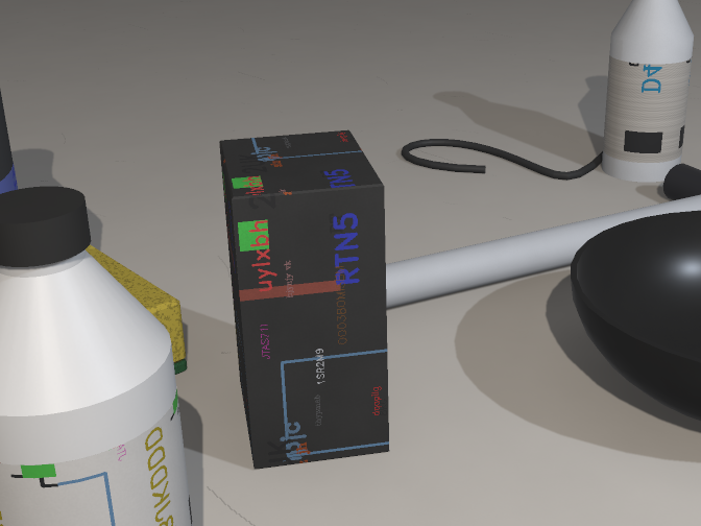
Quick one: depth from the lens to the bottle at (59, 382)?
around 28.8 cm

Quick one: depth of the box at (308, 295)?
around 42.1 cm

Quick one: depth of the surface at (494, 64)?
around 111.7 cm

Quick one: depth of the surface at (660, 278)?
around 55.4 cm

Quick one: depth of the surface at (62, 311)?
around 29.2 cm

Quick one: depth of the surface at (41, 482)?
around 29.4 cm

